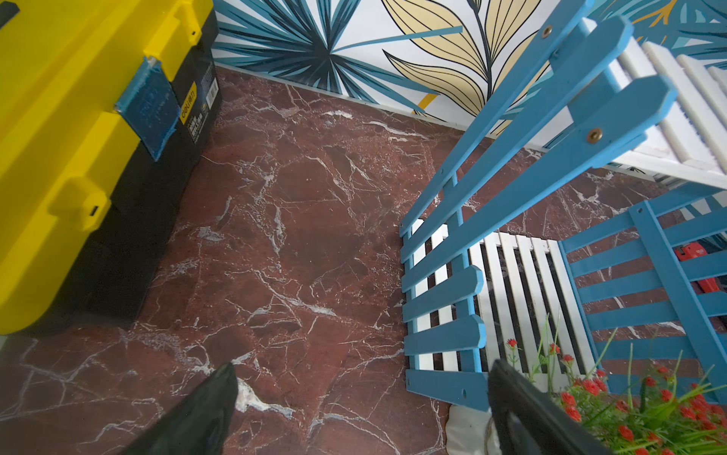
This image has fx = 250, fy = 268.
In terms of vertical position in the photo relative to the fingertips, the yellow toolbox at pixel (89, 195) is further up.
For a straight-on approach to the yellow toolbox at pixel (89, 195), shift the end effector 19.3 centimetres to the left and 2.6 centimetres up.
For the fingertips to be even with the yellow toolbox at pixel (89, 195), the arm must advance 10.7 centimetres.
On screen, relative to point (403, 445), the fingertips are higher.
